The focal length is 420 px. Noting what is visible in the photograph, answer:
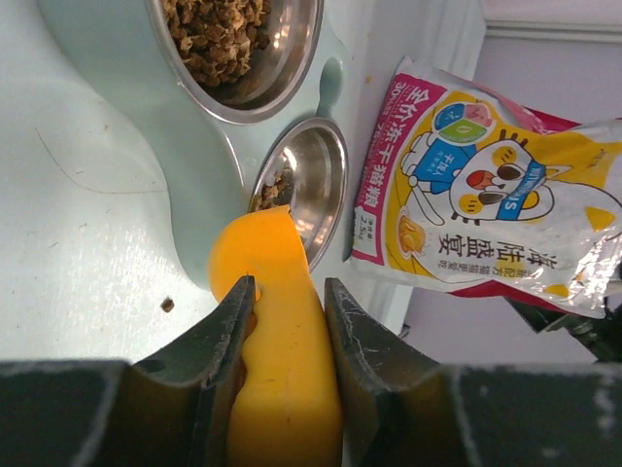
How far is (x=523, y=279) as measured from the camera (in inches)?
16.57

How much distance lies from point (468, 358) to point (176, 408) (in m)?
1.08

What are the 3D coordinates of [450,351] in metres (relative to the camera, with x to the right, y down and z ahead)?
(0.342, 0.291, 1.033)

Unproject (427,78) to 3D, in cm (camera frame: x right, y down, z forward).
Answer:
(13.9, -18.6, 50.3)

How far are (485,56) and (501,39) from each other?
47 millimetres

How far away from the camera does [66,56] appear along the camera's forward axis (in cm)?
19.1

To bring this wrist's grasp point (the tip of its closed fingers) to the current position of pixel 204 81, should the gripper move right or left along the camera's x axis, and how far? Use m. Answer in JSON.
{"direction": "left", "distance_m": 0.051}

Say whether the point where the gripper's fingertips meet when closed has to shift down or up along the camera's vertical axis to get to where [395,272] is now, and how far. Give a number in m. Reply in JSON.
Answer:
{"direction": "down", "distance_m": 0.030}

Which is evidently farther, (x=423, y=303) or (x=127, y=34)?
(x=423, y=303)

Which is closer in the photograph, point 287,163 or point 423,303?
point 287,163

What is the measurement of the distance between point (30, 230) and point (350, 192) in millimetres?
380

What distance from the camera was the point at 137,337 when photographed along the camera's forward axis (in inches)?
10.96

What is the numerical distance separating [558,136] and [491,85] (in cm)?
61.2

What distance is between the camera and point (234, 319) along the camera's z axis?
101mm

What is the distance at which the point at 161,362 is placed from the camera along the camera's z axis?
0.246 feet

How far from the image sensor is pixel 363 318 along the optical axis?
0.10m

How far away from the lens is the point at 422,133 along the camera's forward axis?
0.45 m

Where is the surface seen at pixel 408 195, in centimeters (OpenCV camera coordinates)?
(10.3, -4.0, 44.5)

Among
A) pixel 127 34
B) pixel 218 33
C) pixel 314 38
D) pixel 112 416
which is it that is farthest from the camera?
pixel 314 38

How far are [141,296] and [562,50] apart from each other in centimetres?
98.5

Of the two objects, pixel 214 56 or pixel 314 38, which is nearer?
pixel 214 56

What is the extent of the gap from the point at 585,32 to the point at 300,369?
3.443 ft

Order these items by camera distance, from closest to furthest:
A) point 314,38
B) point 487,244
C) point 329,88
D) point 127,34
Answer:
point 127,34
point 314,38
point 329,88
point 487,244

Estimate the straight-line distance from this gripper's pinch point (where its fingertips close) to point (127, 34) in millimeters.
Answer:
126

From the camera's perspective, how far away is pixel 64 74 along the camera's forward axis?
7.56 inches

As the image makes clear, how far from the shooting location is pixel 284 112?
0.26 metres

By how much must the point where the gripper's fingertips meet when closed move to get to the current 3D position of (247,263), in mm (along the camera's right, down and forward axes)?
(-19, -6, 19)
